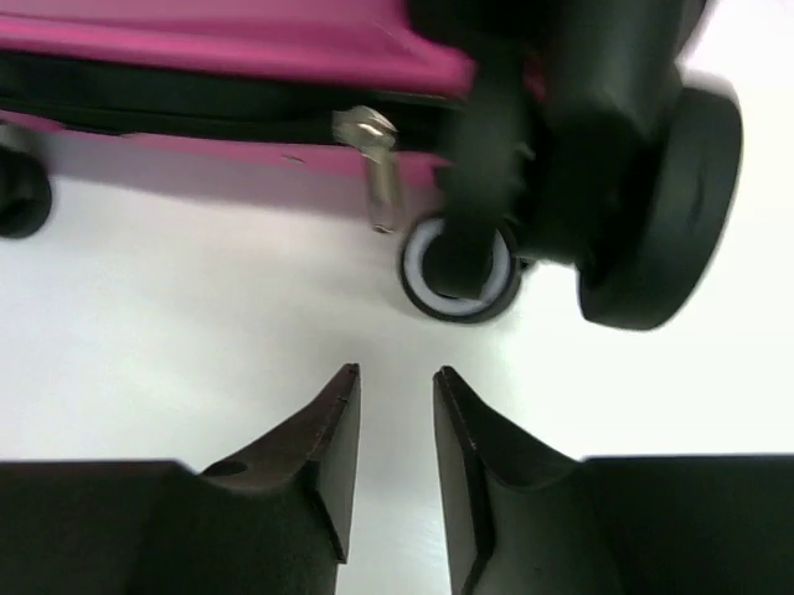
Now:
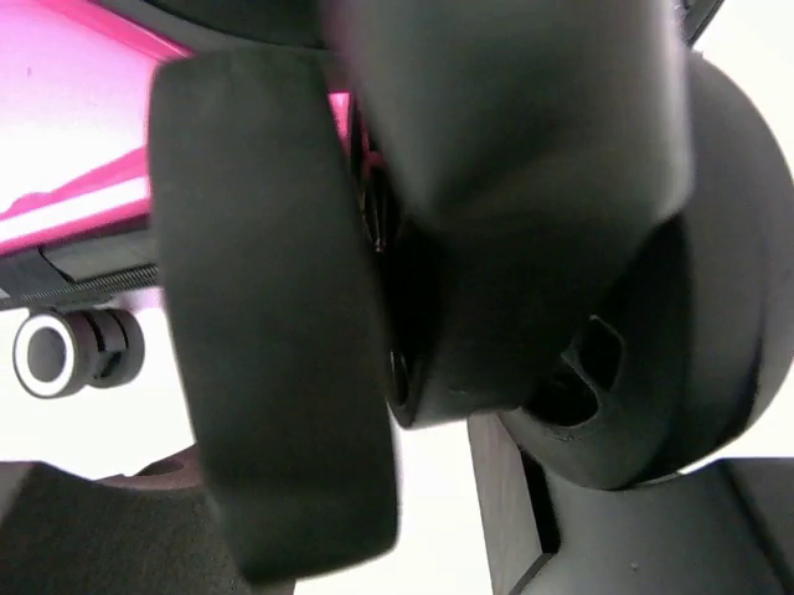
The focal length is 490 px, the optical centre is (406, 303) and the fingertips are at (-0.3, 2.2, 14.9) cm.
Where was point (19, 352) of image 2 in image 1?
out of view
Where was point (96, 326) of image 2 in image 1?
[11, 165]
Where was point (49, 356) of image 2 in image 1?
out of view
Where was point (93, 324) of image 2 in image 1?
[9, 161]
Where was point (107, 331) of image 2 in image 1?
[23, 174]
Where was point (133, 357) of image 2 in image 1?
[38, 210]
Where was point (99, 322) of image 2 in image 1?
[17, 162]
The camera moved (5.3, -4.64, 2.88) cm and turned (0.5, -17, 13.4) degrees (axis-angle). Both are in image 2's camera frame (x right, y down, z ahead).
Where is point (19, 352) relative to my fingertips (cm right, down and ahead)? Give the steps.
In image 1: out of view, so can't triangulate
Depth by eye ~ 26.7 cm
Right of the camera ~ -21.4 cm
Down from the camera ~ 2.7 cm
Offset = (right, down, depth) - fingertips = (-21.4, 2.7, 26.7) - (-0.3, 2.2, 14.9) = (-21.1, 0.5, 11.8) cm
Would closing now pinch that exact spot? no
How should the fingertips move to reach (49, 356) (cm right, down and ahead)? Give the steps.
In image 1: out of view, so can't triangulate
Depth by eye ~ 27.1 cm
Right of the camera ~ -20.1 cm
Down from the camera ~ 3.0 cm
Offset = (right, down, depth) - fingertips = (-20.1, 3.0, 27.1) - (-0.3, 2.2, 14.9) = (-19.8, 0.8, 12.2) cm
Would closing now pinch that exact spot? no
